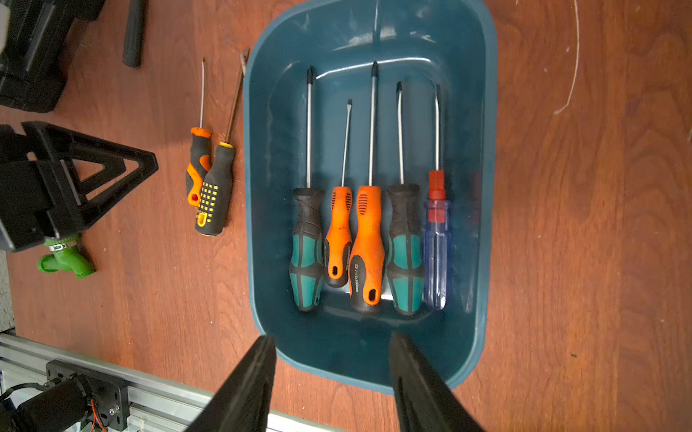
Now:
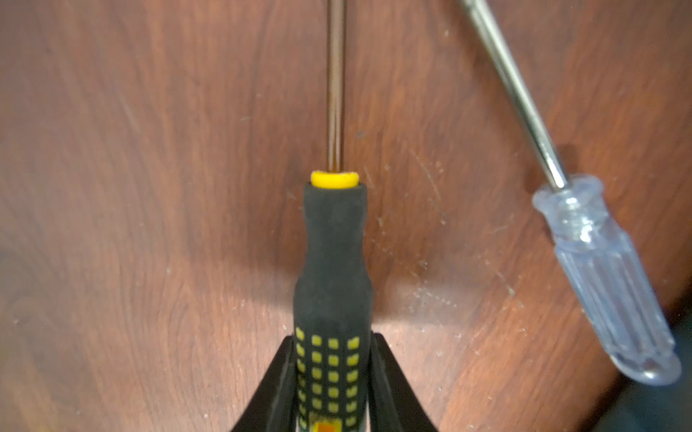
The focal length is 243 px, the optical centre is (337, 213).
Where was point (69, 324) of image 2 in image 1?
[133, 223]
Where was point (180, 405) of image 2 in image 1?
[163, 260]
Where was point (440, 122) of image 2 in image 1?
[218, 120]
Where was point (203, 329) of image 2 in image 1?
[169, 214]
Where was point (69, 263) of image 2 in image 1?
[135, 195]
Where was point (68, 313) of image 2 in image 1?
[133, 218]
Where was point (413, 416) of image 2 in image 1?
on the gripper
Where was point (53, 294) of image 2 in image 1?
[130, 210]
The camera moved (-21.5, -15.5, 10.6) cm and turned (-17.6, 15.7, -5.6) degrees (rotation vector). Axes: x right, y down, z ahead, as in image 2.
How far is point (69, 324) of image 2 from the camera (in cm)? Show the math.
In image 1: (133, 223)
Lens distortion: small
With the camera's turn undone = (133, 223) rotated by (17.6, -15.7, 5.6) degrees = (-35, 102)
Shift in y = 102 - 324 = -222 px
Pixels from centre = 102 - 213 = -111 px
Depth = (focal length * move down - pixels from centre * move ahead) / shift = (243 * (-15.5) - (-111) * 10.6) / (-222) = (-3766.5 - (-1176.6)) / (-222) = -2589.9 / (-222) = 11.7 cm
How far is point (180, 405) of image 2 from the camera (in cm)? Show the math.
In image 1: (163, 260)
Lens distortion: small, but non-square pixels can throw off triangulation
Estimated depth ~ 13.4 cm
